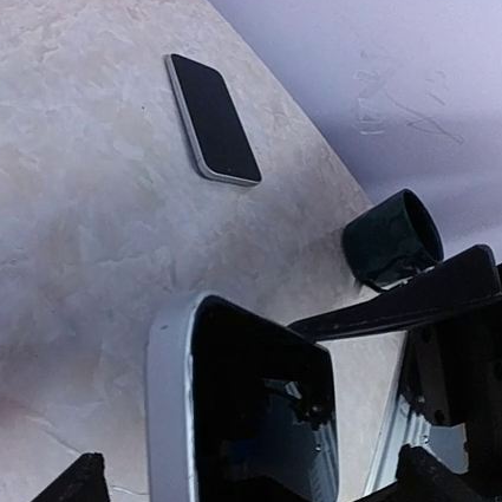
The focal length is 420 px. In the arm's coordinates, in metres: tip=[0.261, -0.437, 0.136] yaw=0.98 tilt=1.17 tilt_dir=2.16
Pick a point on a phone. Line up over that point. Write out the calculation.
Phone: at (215, 131)
Going straight down, the gripper lands at: (77, 479)
Error right in the image: about 0.065 m
Error up in the image: about 0.285 m
Image right, in the arm's axes = (cos(yaw), sin(yaw)) = (cos(0.98), sin(0.98)) = (0.557, 0.830)
Image up, in the arm's axes = (-sin(yaw), cos(yaw)) = (-0.830, 0.557)
Move = error right * image right + error up * image up = 0.065 * (0.557, 0.830) + 0.285 * (-0.830, 0.557) = (-0.200, 0.213) m
Target = tip + move = (0.261, -0.437) + (-0.200, 0.213) = (0.061, -0.224) m
Distance to move = sqrt((-0.200)^2 + 0.213^2) = 0.292 m
Lined up before the move (within 0.02 m)? 0.292 >= 0.02, so no
